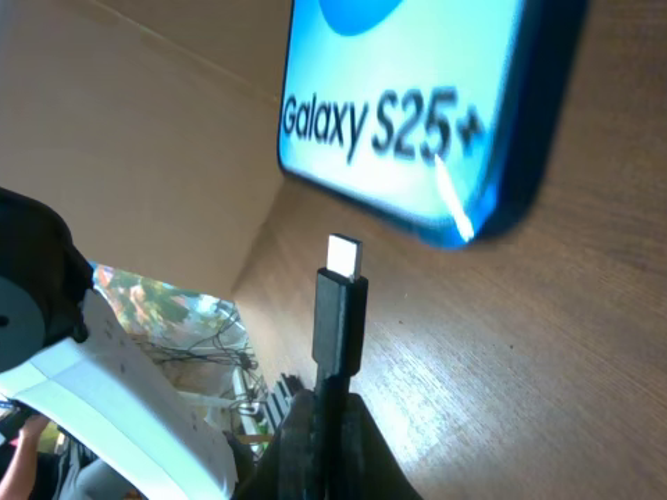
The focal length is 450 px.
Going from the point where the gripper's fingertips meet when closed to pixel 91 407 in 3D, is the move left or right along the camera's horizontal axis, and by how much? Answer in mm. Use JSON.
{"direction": "left", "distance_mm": 148}

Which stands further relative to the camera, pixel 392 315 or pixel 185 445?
pixel 392 315

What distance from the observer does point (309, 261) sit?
68.1 cm

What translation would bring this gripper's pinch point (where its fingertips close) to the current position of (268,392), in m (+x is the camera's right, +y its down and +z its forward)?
(-0.092, 0.168, 0.548)

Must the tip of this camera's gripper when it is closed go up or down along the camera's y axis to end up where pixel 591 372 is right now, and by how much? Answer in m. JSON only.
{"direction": "down", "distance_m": 0.048}

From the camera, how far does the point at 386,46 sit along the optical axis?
0.07m

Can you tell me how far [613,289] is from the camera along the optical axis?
305 mm

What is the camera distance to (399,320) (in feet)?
1.56

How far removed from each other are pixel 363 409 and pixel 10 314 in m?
0.21

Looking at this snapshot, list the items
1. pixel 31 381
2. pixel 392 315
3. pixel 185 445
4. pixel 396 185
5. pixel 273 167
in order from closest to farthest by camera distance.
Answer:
pixel 396 185 → pixel 31 381 → pixel 185 445 → pixel 392 315 → pixel 273 167

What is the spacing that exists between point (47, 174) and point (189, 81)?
0.854 feet

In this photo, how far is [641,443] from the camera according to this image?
10.39 inches

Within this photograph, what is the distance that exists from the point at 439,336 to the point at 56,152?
0.62m

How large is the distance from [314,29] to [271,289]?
686 millimetres

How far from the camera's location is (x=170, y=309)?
2341 mm

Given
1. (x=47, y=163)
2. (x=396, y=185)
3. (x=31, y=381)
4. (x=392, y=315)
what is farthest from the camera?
(x=47, y=163)

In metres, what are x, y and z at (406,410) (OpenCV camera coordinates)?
(0.069, 0.152, 0.427)

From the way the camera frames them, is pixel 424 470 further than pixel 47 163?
No

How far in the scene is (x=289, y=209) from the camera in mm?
803

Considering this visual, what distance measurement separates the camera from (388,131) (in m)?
0.07

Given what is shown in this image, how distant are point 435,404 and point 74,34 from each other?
26.29 inches

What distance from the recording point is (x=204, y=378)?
2564 millimetres

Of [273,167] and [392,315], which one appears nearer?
[392,315]

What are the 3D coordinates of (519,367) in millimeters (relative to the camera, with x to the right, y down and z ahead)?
(143, 90, 346)

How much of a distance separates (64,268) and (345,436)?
23.4 centimetres

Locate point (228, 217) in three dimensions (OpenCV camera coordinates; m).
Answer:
(-0.194, -0.061, 0.840)

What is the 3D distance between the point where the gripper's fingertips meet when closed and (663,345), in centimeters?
26.8
